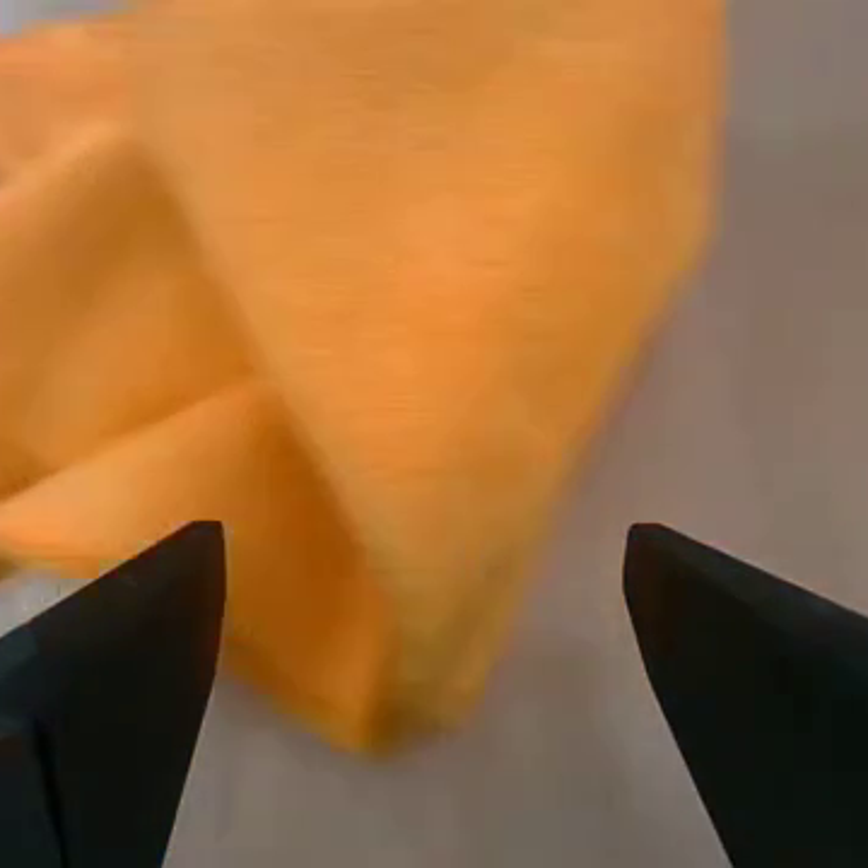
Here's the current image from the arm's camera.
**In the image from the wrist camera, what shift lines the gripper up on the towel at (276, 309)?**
0.025 m left and 0.033 m up

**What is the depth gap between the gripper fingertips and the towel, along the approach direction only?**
0.019 m

